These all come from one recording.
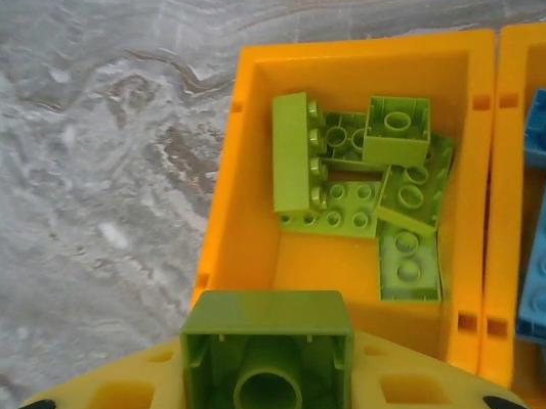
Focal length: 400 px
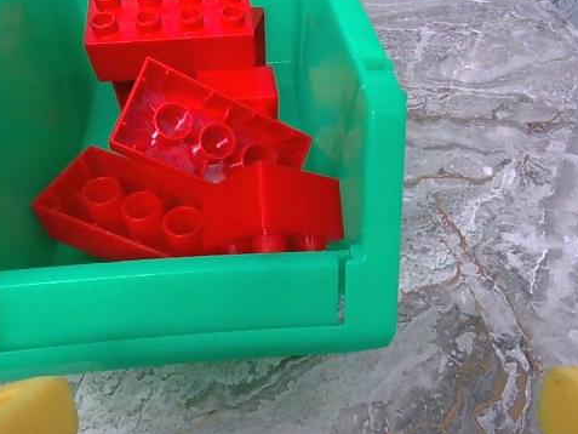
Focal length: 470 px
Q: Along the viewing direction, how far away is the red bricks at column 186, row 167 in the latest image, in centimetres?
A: 16.2 cm
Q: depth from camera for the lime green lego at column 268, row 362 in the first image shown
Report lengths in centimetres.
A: 7.5 cm
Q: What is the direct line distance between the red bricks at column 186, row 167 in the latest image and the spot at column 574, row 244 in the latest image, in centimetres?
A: 15.4 cm
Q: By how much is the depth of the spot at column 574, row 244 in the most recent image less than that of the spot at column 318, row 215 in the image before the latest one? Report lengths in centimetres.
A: 4.0 cm
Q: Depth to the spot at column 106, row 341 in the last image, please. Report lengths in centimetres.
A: 12.1 cm
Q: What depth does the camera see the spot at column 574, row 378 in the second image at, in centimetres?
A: 8.2 cm
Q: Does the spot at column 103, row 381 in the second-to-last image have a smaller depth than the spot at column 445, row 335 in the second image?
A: yes
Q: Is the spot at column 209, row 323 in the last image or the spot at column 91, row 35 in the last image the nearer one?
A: the spot at column 209, row 323 in the last image
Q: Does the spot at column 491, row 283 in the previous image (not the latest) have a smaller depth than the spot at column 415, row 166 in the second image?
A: yes
